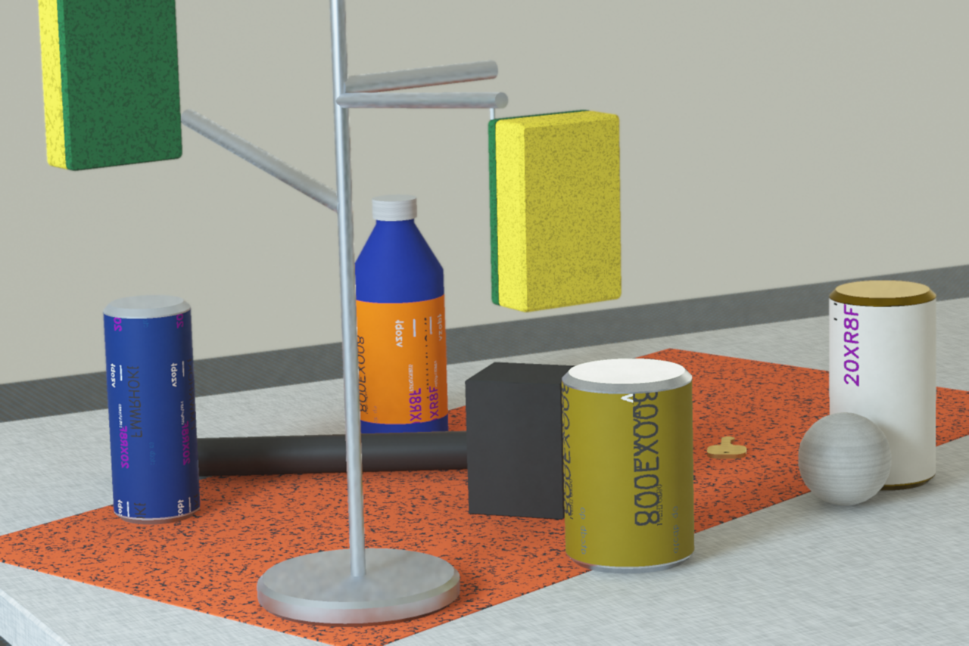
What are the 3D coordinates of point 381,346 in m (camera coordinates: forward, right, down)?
(1.962, -0.068, 0.015)

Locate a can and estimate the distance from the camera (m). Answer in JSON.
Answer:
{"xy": [628, 465], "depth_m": 1.643}

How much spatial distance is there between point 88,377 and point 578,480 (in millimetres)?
4897

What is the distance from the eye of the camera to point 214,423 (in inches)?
81.02

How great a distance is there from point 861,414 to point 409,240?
338mm

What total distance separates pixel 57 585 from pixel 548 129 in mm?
434

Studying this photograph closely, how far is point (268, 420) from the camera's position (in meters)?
2.060

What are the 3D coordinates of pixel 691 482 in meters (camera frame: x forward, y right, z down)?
(1.671, 0.118, 0.091)

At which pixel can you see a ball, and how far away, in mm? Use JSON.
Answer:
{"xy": [844, 458], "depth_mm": 1765}

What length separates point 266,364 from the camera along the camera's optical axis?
21.518 feet

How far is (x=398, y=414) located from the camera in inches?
77.54

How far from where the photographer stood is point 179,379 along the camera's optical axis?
70.00 inches

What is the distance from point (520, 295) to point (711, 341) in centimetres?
85.5

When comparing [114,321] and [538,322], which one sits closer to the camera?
[114,321]

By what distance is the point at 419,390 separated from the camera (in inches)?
77.54

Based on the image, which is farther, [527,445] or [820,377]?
[820,377]

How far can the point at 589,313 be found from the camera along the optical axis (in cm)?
703.2

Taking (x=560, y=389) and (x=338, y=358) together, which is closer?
(x=560, y=389)

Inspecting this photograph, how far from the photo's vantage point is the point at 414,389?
6.457 ft
